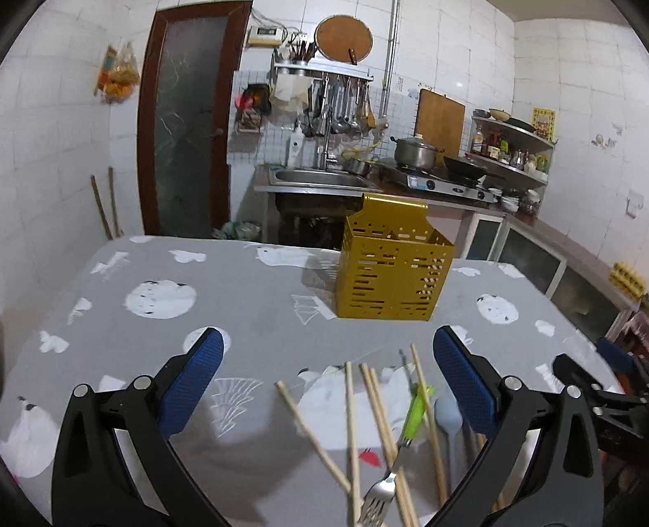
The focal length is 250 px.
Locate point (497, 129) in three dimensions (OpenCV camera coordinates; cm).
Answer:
(135.2, -103.9, 144.8)

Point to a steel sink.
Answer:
[323, 179]

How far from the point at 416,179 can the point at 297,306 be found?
1.07 metres

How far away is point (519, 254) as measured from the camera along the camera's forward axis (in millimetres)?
1289

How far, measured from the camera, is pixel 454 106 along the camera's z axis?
145.2 centimetres

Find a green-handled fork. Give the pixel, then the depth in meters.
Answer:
(403, 441), 0.196 meters

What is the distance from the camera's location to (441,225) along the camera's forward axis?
52.62 inches

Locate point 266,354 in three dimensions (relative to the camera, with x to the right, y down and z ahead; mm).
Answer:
(-69, 109, 287)

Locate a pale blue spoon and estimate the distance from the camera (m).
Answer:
[447, 417], 0.224 m

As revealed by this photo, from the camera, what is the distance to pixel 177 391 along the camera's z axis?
0.216ft

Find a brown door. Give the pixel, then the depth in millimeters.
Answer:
[182,124], 1204 millimeters

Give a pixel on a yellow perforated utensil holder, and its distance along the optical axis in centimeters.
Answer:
(391, 272), 33.3 centimeters

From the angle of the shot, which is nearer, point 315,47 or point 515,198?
point 315,47

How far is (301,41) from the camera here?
3.464 ft

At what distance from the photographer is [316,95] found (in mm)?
1253

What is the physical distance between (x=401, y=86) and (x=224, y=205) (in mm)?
1412

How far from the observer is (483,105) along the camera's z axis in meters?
1.50

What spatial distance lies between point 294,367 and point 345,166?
1.41 meters

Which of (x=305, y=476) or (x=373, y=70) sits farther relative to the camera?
(x=373, y=70)

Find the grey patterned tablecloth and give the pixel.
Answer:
(244, 309)

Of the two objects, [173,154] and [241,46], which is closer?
[241,46]

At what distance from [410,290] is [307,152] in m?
1.33

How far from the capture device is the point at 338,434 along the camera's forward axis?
8.17 inches
